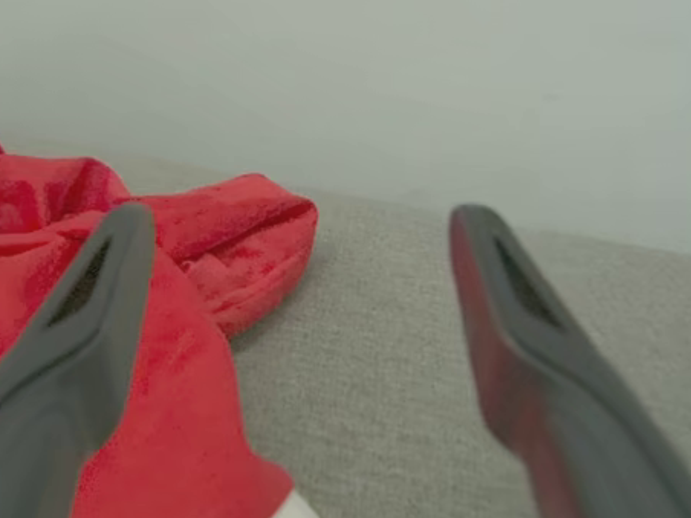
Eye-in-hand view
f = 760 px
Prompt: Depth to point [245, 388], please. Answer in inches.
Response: 10.6in

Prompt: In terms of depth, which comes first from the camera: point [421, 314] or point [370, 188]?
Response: Point [421, 314]

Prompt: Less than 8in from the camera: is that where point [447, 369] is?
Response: No

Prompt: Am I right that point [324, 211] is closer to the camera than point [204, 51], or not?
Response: Yes

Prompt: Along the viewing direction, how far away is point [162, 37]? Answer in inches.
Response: 22.5in

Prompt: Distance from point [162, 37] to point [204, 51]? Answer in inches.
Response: 1.4in

